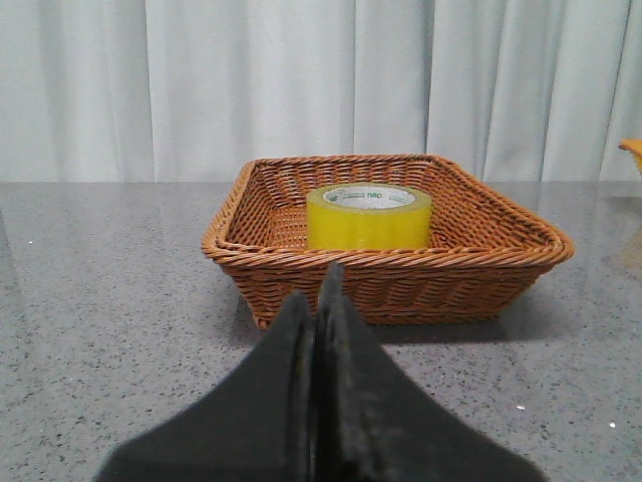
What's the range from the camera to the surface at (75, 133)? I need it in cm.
76.5 centimetres
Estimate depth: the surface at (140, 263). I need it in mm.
461 millimetres
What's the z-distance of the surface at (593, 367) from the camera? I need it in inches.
11.8 inches
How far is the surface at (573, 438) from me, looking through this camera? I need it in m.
0.242 metres
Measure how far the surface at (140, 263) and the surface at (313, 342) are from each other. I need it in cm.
38.8 centimetres
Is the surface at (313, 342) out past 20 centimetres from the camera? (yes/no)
no
